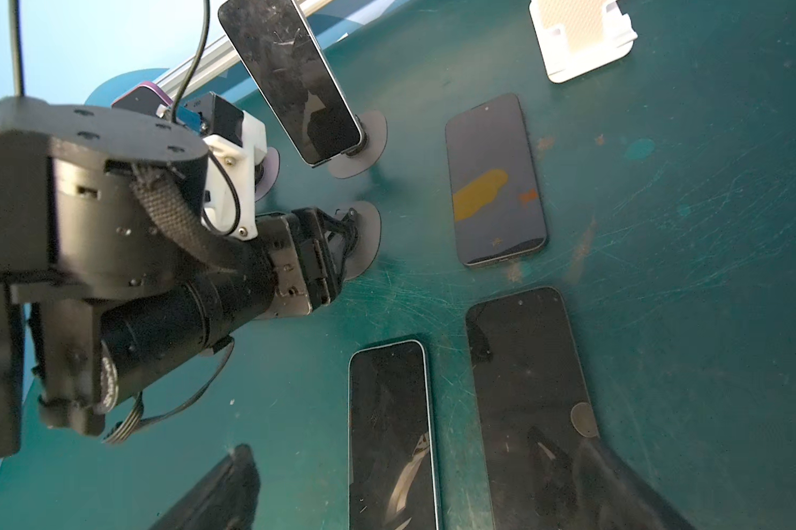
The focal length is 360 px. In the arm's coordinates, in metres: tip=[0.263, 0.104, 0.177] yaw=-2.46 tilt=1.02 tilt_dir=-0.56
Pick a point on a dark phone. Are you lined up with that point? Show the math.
Dark phone: at (393, 485)
Going straight down, the gripper lands at: (527, 455)
Error right in the image ~ -0.096 m
Error up in the image ~ -0.018 m
Image right, in the arm's axes = (cos(yaw), sin(yaw)) = (cos(-2.46), sin(-2.46)) = (-0.777, -0.630)
Image up, in the arm's axes = (-sin(yaw), cos(yaw)) = (0.630, -0.777)
Move = error right * image right + error up * image up = -0.096 * (-0.777, -0.630) + (-0.018) * (0.630, -0.777) = (0.063, 0.074) m
New position = tip + move = (0.263, 0.104) + (0.063, 0.074) = (0.326, 0.178) m
Distance to move = sqrt(0.063**2 + 0.074**2) = 0.097 m
Lined up (within 0.02 m)? 0.097 >= 0.02, so no
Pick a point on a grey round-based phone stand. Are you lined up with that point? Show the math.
Grey round-based phone stand: at (347, 166)
Going straight down, the gripper lands at: (527, 455)
Error right in the image ~ -0.157 m
Error up in the image ~ 0.272 m
Image right, in the arm's axes = (cos(yaw), sin(yaw)) = (cos(-2.46), sin(-2.46)) = (-0.777, -0.630)
Image up, in the arm's axes = (-sin(yaw), cos(yaw)) = (0.630, -0.777)
Move = error right * image right + error up * image up = -0.157 * (-0.777, -0.630) + 0.272 * (0.630, -0.777) = (0.293, -0.112) m
New position = tip + move = (0.263, 0.104) + (0.293, -0.112) = (0.556, -0.008) m
Distance to move = sqrt(0.293**2 + (-0.112)**2) = 0.314 m
Lined up (within 0.02 m)? 0.314 >= 0.02, so no
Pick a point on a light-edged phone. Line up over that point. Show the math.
Light-edged phone: at (497, 202)
Going straight down, the gripper lands at: (527, 455)
Error right in the image ~ 0.003 m
Error up in the image ~ 0.172 m
Image right, in the arm's axes = (cos(yaw), sin(yaw)) = (cos(-2.46), sin(-2.46)) = (-0.777, -0.630)
Image up, in the arm's axes = (-sin(yaw), cos(yaw)) = (0.630, -0.777)
Move = error right * image right + error up * image up = 0.003 * (-0.777, -0.630) + 0.172 * (0.630, -0.777) = (0.106, -0.136) m
New position = tip + move = (0.263, 0.104) + (0.106, -0.136) = (0.369, -0.032) m
Distance to move = sqrt(0.106**2 + (-0.136)**2) = 0.172 m
Already lined up (within 0.02 m)? 0.172 >= 0.02, so no
